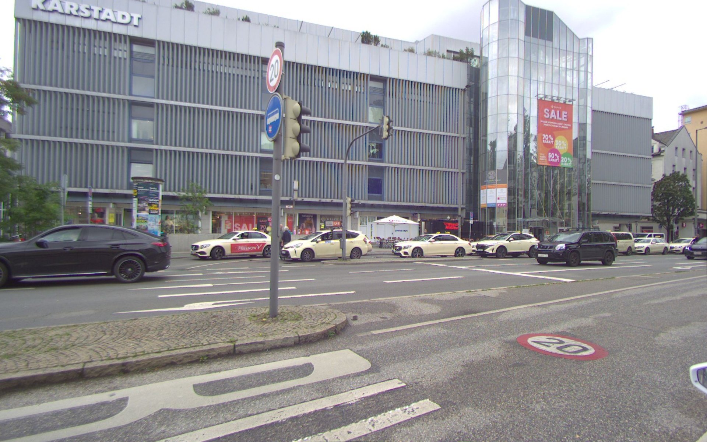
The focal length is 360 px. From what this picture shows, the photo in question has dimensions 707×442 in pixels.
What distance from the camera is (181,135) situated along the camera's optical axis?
33530mm

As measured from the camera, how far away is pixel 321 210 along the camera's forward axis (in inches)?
1529

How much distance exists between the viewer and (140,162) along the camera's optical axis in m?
34.8

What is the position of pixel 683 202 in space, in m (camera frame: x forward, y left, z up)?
(54.51, -49.28, 3.12)

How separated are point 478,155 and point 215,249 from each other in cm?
3089

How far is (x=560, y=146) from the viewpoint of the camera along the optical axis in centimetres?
3990

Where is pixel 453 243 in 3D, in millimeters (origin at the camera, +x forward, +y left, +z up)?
(21755, -5843, -1139)

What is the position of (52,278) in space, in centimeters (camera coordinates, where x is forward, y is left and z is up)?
(1018, 851, -148)

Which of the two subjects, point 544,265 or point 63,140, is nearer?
point 544,265

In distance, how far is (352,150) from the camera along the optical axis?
38.2 metres

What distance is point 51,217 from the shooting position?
18.0 metres

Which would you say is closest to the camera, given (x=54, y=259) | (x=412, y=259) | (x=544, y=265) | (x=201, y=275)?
(x=54, y=259)

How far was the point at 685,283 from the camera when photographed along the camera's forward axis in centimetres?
948

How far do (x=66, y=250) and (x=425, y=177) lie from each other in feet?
116

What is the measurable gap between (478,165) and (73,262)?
37314 mm

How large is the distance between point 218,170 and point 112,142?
8720 mm

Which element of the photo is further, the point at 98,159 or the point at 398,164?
the point at 398,164

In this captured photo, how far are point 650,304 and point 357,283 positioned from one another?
616 centimetres

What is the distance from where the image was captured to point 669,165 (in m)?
63.1

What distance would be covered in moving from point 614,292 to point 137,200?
68.8 feet

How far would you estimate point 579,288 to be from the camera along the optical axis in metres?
8.39

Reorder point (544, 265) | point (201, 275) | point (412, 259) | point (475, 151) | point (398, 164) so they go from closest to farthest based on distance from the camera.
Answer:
point (201, 275)
point (544, 265)
point (412, 259)
point (398, 164)
point (475, 151)

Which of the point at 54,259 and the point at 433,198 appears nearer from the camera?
the point at 54,259
